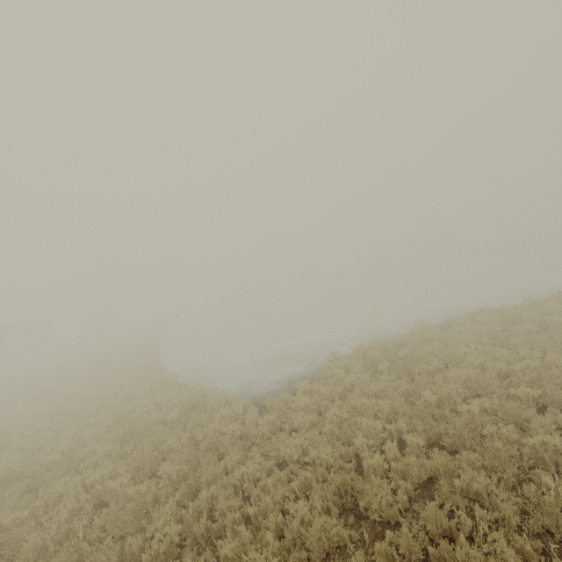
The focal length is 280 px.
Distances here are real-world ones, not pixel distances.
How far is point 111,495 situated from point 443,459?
7471mm

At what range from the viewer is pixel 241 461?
22.5 ft

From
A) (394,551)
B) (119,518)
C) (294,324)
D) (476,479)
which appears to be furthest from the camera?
(294,324)

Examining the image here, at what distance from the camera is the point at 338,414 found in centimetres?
741

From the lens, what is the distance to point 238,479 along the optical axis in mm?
6184

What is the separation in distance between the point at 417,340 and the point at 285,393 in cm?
589

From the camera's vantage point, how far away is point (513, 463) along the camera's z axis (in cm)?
504

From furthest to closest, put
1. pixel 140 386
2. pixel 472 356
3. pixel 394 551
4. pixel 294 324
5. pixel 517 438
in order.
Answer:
pixel 294 324 > pixel 140 386 > pixel 472 356 > pixel 517 438 > pixel 394 551

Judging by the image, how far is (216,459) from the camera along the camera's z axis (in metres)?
7.03

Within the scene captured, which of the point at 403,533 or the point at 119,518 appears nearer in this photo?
the point at 403,533

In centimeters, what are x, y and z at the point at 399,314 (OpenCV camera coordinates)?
(806, 231, 1917)

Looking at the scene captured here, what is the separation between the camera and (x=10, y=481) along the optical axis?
8.08 metres

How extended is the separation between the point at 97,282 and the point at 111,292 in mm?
8644

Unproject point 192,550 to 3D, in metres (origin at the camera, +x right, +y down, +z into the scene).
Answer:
(-1.59, 4.85, 5.07)

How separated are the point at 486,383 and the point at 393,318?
1134 centimetres

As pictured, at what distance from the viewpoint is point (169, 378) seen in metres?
14.3

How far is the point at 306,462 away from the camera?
5.98 metres

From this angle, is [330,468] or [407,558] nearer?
[407,558]

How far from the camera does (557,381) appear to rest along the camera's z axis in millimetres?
6688

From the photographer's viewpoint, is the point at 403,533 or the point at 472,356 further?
the point at 472,356
